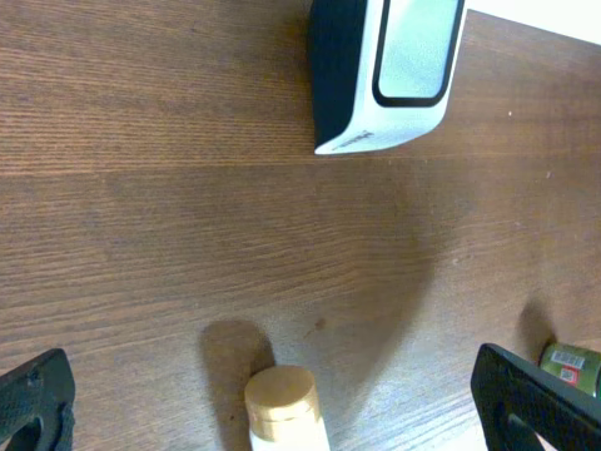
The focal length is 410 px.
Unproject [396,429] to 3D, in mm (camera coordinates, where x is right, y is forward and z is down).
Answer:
(87, 377, 187)

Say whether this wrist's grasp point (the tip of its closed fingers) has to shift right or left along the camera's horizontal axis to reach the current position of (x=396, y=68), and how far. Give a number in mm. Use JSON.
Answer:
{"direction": "right", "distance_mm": 67}

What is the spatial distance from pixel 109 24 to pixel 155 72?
0.035m

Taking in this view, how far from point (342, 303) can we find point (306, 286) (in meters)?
0.041

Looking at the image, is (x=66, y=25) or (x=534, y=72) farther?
(x=534, y=72)

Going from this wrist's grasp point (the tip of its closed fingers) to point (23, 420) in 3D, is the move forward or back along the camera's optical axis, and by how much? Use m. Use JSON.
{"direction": "back", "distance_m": 0.021}

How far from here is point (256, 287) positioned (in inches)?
11.37

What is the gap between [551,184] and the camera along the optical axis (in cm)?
52.6

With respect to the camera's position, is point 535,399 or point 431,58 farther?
point 431,58

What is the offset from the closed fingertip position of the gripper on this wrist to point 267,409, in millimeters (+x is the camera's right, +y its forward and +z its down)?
(-14, 155, 80)

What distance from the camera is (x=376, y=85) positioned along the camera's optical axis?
10.10 inches

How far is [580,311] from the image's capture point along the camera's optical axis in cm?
58.3

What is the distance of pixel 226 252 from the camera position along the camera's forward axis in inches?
10.81

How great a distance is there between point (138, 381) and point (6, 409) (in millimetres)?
192

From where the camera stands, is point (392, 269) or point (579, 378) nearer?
point (392, 269)

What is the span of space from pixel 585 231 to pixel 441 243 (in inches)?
12.31

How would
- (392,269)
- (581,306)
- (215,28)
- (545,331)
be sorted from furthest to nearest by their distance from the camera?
1. (581,306)
2. (545,331)
3. (392,269)
4. (215,28)

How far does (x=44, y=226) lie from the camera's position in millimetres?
212

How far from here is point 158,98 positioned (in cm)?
24.6

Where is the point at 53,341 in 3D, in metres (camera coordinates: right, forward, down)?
(-0.137, 0.216, 0.064)

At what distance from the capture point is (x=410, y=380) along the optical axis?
38.6 centimetres

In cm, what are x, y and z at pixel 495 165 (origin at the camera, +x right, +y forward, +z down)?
(21.2, 45.5, -6.5)

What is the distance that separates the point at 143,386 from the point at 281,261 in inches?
4.87

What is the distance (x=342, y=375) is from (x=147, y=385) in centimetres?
16.1

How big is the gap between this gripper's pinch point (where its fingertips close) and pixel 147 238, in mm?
175

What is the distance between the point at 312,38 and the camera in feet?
0.987

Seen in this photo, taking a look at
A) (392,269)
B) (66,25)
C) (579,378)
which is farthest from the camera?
(579,378)
